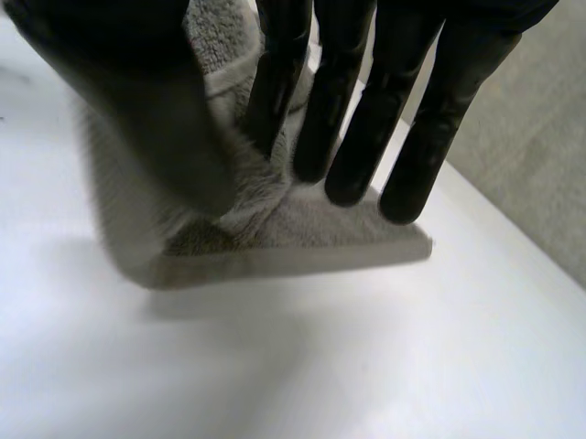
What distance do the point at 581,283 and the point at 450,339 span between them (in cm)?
36.2

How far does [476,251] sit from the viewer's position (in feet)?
1.502

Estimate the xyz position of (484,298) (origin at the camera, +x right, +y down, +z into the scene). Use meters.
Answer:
(0.214, 0.090, 0.393)

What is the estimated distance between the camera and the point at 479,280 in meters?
0.413

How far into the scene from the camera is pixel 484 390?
305 mm

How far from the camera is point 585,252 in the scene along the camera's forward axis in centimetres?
54.2

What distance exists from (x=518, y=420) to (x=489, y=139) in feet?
1.627

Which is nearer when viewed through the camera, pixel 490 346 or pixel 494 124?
pixel 490 346

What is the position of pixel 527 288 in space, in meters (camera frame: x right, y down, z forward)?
(0.300, 0.091, 0.451)

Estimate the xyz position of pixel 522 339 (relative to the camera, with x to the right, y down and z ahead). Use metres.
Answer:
(0.242, 0.129, 0.372)

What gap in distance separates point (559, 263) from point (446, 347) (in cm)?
37.8

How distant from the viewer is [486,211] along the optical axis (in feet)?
1.933

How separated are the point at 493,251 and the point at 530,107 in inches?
11.30

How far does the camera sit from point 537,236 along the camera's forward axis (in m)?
0.589

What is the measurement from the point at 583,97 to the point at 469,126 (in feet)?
0.557

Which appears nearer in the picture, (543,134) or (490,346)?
(490,346)

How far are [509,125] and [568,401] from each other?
45.4 cm

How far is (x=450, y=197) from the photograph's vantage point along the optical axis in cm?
56.3

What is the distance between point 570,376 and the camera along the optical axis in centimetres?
36.3

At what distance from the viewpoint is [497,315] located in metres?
0.381

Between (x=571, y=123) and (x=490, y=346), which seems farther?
(x=571, y=123)
